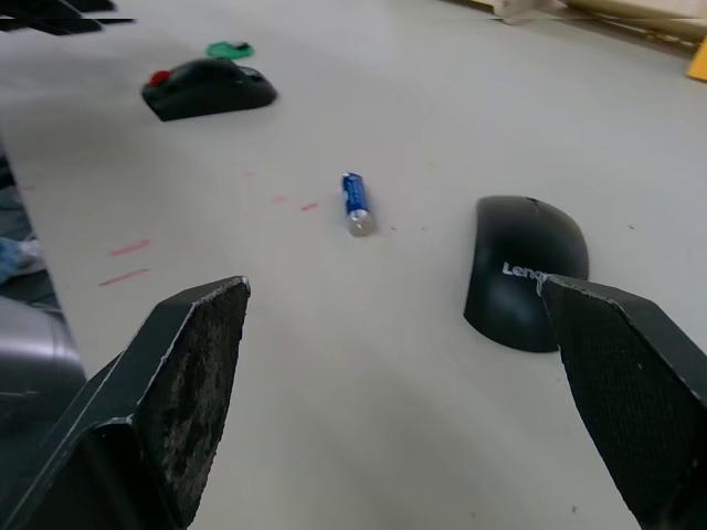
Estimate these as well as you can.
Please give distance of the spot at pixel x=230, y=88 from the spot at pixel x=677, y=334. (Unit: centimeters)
35.0
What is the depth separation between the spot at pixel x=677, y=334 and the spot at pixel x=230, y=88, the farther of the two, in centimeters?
27.9
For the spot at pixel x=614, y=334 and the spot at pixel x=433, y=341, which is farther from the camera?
spot at pixel x=433, y=341
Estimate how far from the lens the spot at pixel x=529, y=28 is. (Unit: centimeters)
56.2
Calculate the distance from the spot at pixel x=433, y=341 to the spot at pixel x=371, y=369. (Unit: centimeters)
3.2
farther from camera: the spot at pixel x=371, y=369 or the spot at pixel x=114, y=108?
spot at pixel x=114, y=108
